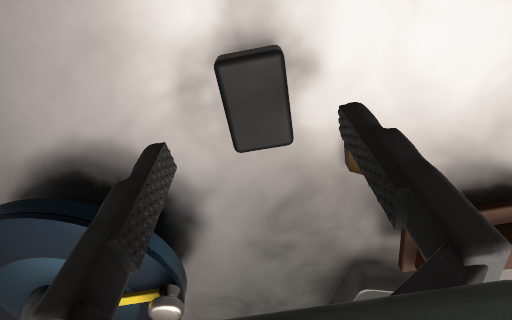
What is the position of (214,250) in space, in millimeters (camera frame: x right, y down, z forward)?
(-35, 76, 239)

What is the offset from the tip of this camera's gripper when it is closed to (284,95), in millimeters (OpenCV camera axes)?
(16, -23, 14)

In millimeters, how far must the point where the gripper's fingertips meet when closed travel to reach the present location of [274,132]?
28

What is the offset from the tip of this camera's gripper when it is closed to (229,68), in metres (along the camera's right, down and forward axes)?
(-0.012, -0.035, 0.005)

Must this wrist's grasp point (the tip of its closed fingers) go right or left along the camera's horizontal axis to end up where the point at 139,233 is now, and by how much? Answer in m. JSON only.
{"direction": "left", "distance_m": 0.038}

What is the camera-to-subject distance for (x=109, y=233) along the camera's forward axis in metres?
0.087

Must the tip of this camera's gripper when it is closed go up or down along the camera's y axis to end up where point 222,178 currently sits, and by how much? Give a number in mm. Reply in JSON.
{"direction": "down", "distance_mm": 23}

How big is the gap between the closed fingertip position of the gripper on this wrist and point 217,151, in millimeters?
58

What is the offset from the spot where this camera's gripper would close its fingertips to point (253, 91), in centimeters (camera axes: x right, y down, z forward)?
(0.0, -2.5, 1.2)

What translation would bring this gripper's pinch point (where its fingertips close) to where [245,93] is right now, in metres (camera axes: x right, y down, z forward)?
(-0.004, -0.024, 0.013)

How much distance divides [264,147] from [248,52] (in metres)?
0.053

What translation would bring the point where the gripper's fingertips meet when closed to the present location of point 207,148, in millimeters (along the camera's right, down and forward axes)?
(-30, 3, 51)

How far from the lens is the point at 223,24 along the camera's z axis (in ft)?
0.477

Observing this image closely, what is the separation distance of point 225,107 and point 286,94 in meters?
0.033

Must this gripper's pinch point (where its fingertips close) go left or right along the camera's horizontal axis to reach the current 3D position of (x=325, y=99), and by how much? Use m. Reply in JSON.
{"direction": "right", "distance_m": 0.043}

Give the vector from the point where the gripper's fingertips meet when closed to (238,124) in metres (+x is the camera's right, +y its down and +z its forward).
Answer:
(-0.008, -0.009, 0.022)

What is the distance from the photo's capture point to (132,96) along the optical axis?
0.165 m

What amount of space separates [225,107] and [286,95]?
33mm

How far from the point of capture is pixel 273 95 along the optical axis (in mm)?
148

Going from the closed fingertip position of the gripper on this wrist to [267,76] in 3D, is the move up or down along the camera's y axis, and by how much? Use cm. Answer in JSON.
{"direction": "up", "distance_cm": 3.2}
